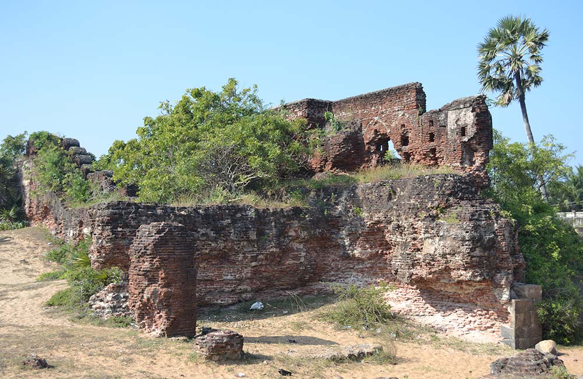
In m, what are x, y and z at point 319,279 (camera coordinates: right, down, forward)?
(0.71, 2.32, 15.04)

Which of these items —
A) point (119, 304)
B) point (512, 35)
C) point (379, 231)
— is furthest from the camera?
point (512, 35)

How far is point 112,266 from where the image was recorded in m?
12.4

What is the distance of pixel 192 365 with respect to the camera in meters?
8.99

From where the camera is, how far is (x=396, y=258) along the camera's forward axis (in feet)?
45.3

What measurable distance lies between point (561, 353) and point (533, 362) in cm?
311

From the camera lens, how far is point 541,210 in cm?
1583

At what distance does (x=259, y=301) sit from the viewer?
14.0 metres

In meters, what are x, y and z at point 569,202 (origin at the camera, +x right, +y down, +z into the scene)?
(15.37, 0.69, 32.34)

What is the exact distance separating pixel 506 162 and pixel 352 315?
322 inches

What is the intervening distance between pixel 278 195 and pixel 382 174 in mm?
2812

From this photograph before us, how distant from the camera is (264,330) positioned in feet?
39.9

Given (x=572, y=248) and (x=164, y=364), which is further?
(x=572, y=248)

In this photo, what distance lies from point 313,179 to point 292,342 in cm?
617

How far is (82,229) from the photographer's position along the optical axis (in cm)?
1501

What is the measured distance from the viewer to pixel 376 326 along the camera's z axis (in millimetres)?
12898

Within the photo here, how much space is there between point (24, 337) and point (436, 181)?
9.04 meters

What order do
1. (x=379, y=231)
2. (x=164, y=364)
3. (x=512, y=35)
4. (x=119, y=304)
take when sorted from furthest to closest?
1. (x=512, y=35)
2. (x=379, y=231)
3. (x=119, y=304)
4. (x=164, y=364)

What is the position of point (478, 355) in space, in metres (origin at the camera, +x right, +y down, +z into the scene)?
(3.74, 3.31, 11.67)

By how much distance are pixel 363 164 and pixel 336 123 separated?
63.0 inches

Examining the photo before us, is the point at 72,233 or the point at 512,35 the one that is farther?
the point at 512,35

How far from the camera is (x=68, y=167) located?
67.3 feet
